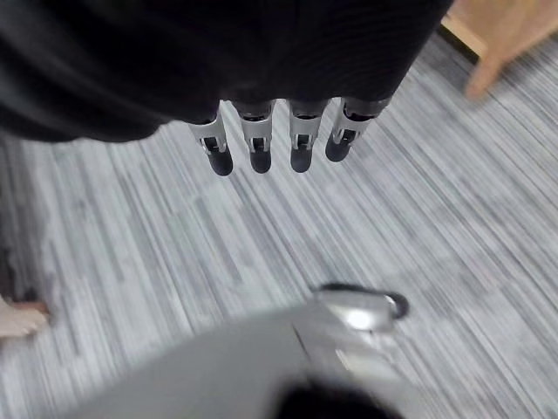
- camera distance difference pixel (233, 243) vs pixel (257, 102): 575mm
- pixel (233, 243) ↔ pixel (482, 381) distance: 585mm
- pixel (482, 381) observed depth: 497mm
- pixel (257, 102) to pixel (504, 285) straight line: 662mm
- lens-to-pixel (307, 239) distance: 633mm
